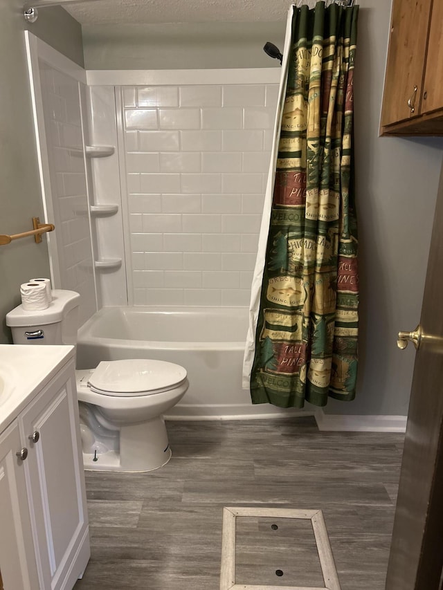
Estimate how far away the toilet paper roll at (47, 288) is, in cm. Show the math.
Endpoints: (30, 279), (51, 302)
True size ≈ 13.7 cm
Apparent size = sqrt((51 - 30)^2 + (302 - 279)^2) = 31 px
Focal length ≈ 440 px
Distance = focal length * true size / apparent size = 440 * 13.7 / 31 = 194.5 cm
